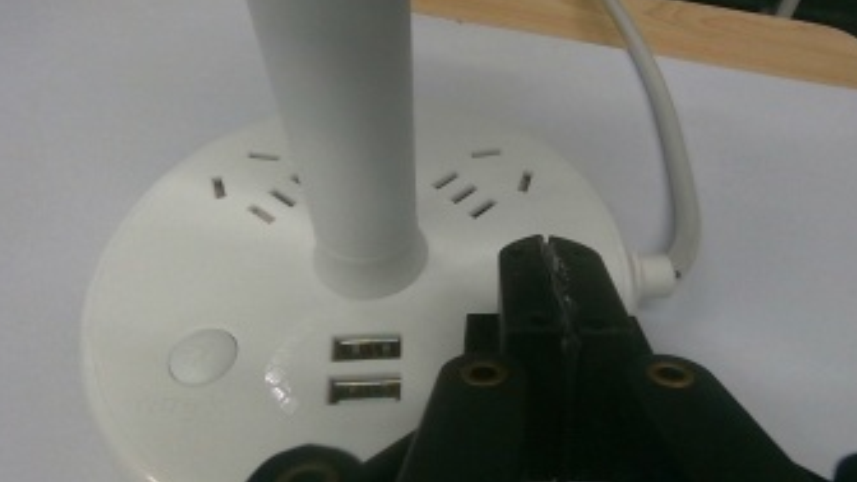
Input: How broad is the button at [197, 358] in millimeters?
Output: 12 mm
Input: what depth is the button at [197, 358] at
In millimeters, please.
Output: 103 mm
